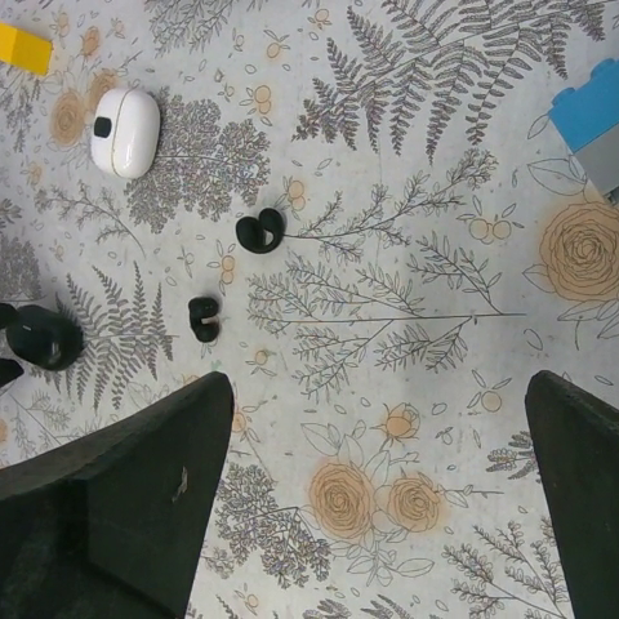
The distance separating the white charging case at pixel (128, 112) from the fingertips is 27 cm.
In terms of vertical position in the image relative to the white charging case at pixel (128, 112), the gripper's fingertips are further down.
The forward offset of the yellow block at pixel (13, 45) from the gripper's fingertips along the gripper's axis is 31 cm.
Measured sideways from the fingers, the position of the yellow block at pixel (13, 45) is 26 cm left.
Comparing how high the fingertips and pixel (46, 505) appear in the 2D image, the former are higher.
